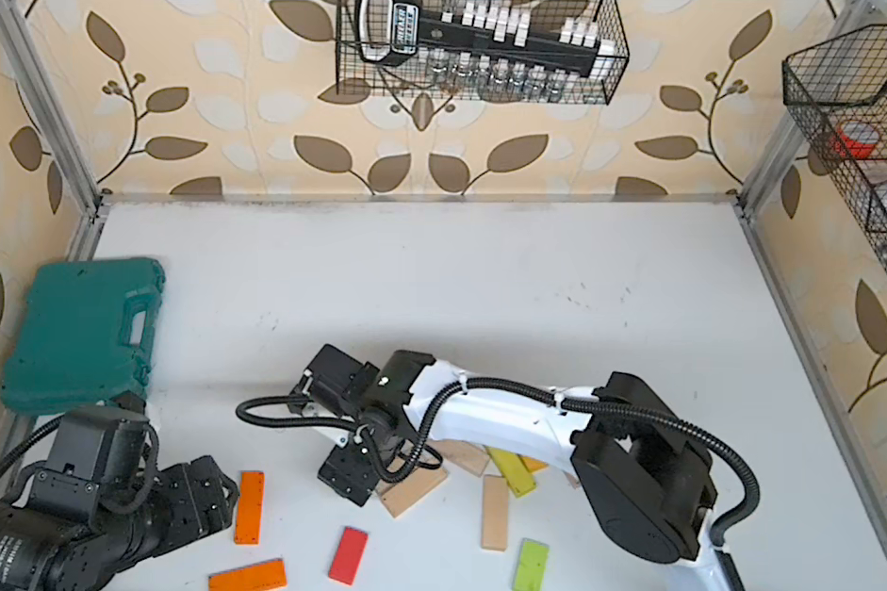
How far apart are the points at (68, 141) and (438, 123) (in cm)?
61.7
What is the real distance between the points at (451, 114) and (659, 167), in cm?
38.3
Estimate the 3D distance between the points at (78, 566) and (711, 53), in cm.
104.3
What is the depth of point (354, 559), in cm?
83.9
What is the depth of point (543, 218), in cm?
122.1
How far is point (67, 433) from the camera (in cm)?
50.1
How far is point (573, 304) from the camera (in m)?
1.085
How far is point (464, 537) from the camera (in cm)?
86.0
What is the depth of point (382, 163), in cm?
120.6
